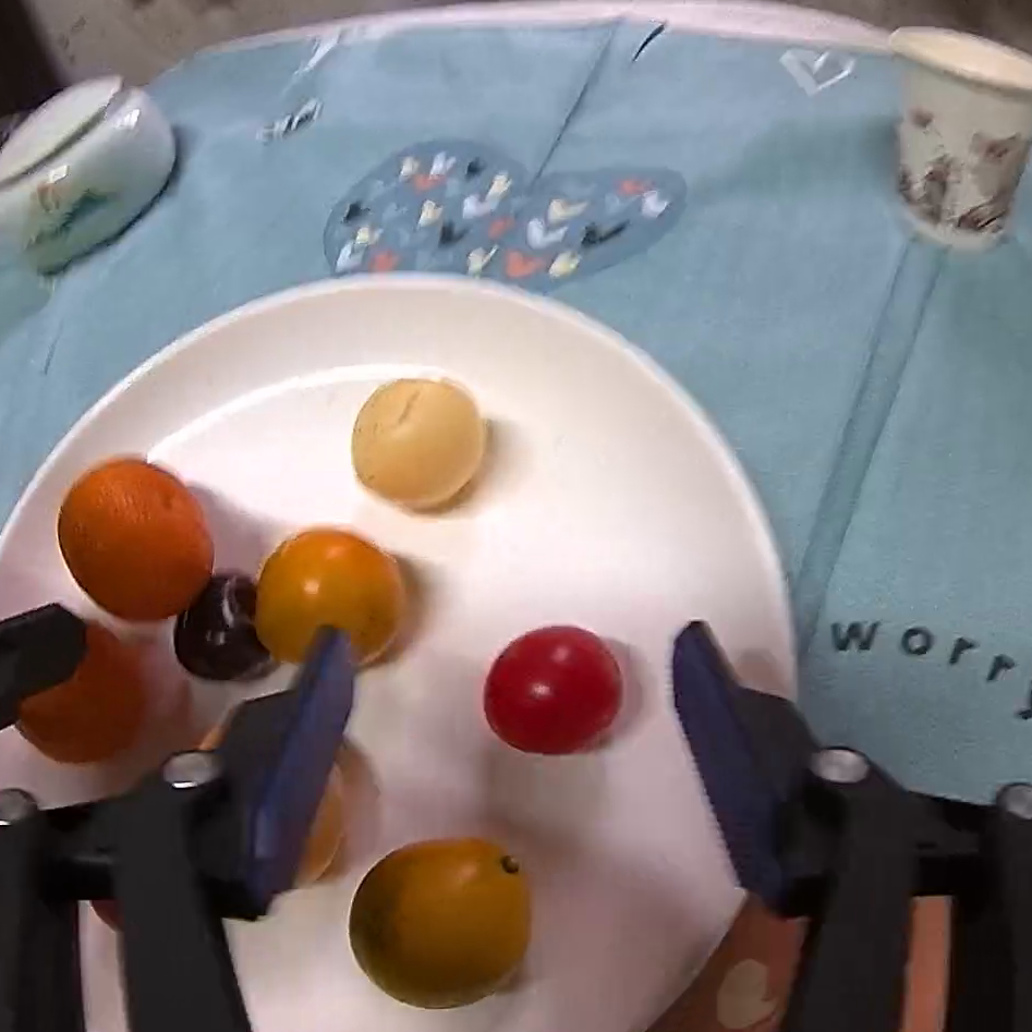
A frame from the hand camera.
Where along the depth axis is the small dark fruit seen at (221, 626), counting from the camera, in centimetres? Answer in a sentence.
From the viewpoint of this photo, the small dark fruit seen at (221, 626) is 16.5 cm away.
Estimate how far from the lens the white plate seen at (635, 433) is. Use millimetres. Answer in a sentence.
The white plate seen at (635, 433) appears at a camera distance of 178 mm.
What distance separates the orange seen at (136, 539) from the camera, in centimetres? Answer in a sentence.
In this image, the depth of the orange seen at (136, 539) is roughly 15.3 cm.
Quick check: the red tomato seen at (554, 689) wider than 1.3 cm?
Yes.
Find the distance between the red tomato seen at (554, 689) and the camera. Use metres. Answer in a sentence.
The estimated depth of the red tomato seen at (554, 689) from the camera is 0.138 m.
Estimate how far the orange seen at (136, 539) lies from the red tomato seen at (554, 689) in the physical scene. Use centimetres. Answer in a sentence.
The distance of the red tomato seen at (554, 689) from the orange seen at (136, 539) is about 11.1 cm.
